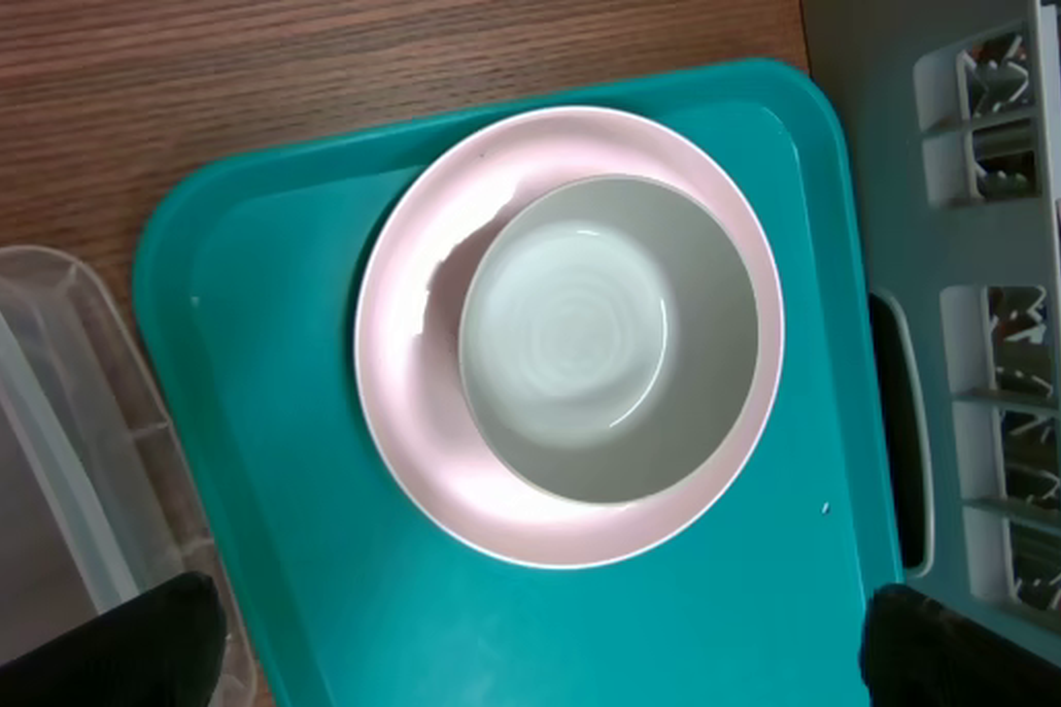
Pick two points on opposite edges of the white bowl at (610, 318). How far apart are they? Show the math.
Physical size ≈ 12.3 cm
Edges: (609, 176), (609, 501)
Size in the image = 501 - 176 = 325 px
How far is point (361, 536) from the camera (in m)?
0.272
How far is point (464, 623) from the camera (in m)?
0.291
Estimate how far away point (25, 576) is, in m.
0.233
